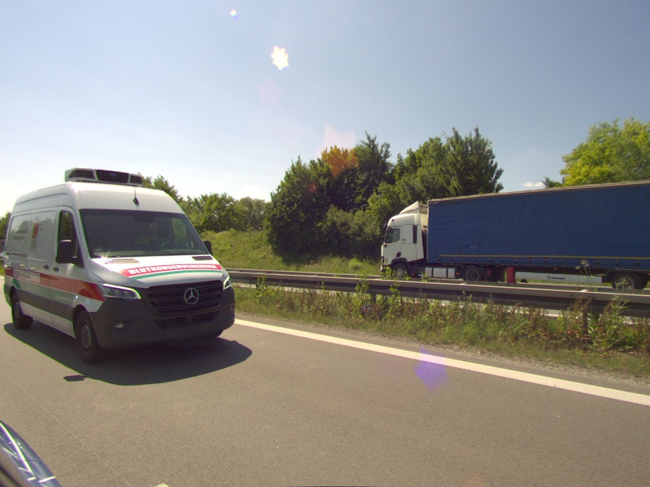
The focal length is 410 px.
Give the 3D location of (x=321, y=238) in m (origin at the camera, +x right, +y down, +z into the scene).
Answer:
(-0.35, -0.47, 40.47)

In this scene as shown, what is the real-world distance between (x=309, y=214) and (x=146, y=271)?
3395 cm

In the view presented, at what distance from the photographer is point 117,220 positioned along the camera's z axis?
8.90 meters

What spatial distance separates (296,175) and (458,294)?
38.7 metres

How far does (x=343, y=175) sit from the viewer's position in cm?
4661

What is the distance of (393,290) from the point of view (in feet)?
25.2

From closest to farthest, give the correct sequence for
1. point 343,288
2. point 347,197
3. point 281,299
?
point 343,288 → point 281,299 → point 347,197

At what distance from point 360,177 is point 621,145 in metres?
23.5

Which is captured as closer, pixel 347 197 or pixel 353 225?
pixel 353 225

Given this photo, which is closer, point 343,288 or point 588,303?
point 588,303

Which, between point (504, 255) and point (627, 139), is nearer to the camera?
point (504, 255)

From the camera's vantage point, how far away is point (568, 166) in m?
32.7

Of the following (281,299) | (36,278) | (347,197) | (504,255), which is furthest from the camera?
(347,197)

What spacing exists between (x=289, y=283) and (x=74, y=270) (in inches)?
176

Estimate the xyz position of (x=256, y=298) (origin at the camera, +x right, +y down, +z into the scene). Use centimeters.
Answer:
(-177, 141, 1067)

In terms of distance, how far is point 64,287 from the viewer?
6930 mm

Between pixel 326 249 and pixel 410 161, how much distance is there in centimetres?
1313

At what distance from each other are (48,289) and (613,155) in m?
30.9

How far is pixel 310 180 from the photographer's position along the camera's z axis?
143ft

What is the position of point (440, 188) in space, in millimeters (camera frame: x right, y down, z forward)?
(9065, -4206, 31498)

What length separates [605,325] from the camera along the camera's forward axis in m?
5.86

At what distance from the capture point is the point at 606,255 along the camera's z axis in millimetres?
14737

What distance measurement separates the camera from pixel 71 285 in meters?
6.92
